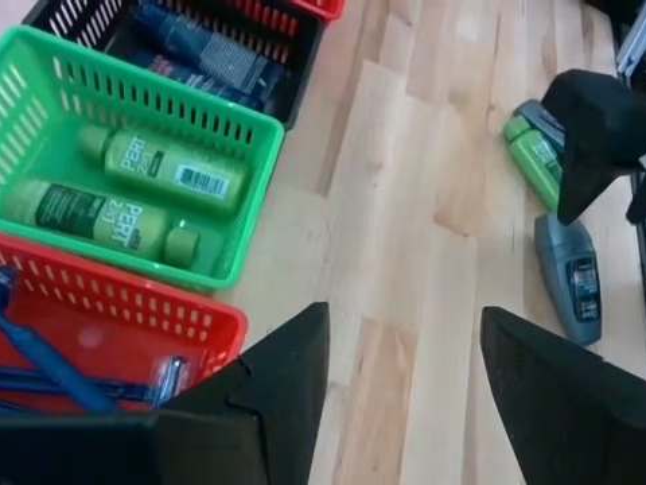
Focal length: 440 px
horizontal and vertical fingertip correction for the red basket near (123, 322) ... 6 inches to the left and 3 inches down
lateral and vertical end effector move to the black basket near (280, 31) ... 3 inches to the left and 4 inches up
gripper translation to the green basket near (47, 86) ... 8 inches to the left, 2 inches up and 7 inches forward
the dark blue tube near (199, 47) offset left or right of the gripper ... 5 inches to the left
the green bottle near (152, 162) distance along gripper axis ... 7 inches
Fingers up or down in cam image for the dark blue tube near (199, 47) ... Up
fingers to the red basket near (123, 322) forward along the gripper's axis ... 5 inches
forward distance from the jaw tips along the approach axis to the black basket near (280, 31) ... 11 inches
